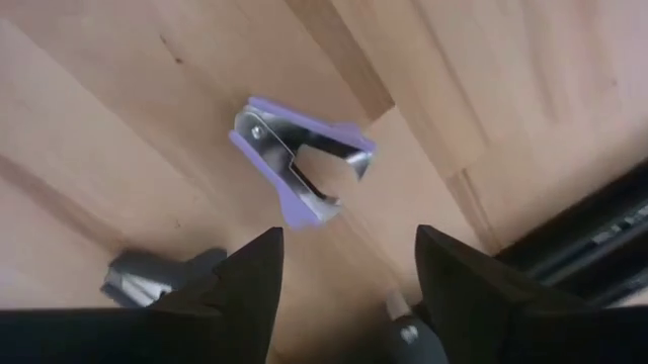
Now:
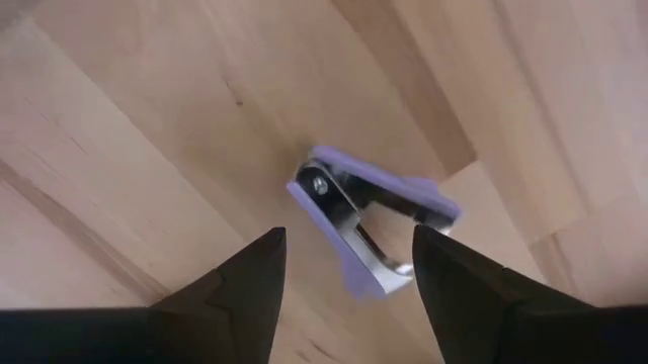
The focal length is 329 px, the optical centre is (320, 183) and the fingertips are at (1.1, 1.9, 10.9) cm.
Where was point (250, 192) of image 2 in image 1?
[195, 142]
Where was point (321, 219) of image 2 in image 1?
[259, 162]
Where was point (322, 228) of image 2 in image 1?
[260, 169]
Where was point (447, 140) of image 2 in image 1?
[366, 89]
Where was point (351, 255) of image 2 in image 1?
[288, 190]
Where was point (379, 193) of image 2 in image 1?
[309, 137]
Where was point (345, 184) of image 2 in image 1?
[279, 130]
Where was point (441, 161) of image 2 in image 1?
[364, 107]
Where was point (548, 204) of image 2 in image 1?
[457, 143]
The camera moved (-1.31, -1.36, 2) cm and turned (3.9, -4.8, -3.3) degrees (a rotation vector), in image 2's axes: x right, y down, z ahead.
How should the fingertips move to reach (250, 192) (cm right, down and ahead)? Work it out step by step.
Match in image 1: (195, 142)
Lens distortion: small
With the camera's turn undone = (195, 142) rotated by (-3.9, 4.8, 3.3) degrees = (228, 159)
Disparity in y = 159 − 192 = -33 px
Pixels from centre = 159 − 183 = -24 px
Depth = (focal length × move down − pixels from centre × move ahead) / disparity = (329 × (-1.36) − (-24) × 2) / (-33) = (-447.44 − (-48)) / (-33) = -399.44 / (-33) = 12.1 cm
Right of the camera = (x − centre x) × depth / focal length = (250 − 320) × 12.1 / 329 = -2.6 cm
Down from the camera = (y − centre y) × depth / focal length = (192 − 183) × 12.1 / 329 = 0.3 cm
From the fingertips = (right, down, depth) − fingertips = (-2.6, 0.3, 12.1) − (1.1, 1.9, 10.9) = (-3.7, -1.6, 1.2) cm
Would closing now pinch that exact spot? no
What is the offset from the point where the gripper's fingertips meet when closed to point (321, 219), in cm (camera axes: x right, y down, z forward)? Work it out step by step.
Match in image 1: (259, 162)
Lens distortion: small
With the camera's turn undone = (259, 162) rotated by (-3.9, 4.8, 3.3) degrees = (288, 182)
Disparity in y = 182 − 219 = -37 px
Pixels from centre = 182 − 183 = -1 px
Depth = (focal length × move down − pixels from centre × move ahead) / disparity = (329 × (-1.36) − (-1) × 2) / (-37) = (-447.44 − (-2)) / (-37) = -445.44 / (-37) = 12.0 cm
Right of the camera = (x − centre x) × depth / focal length = (321 − 320) × 12.0 / 329 = 0.0 cm
Down from the camera = (y − centre y) × depth / focal length = (219 − 183) × 12.0 / 329 = 1.3 cm
From the fingertips = (right, down, depth) − fingertips = (0.0, 1.3, 12.0) − (1.1, 1.9, 10.9) = (-1.1, -0.6, 1.1) cm
Would closing now pinch that exact spot? maybe
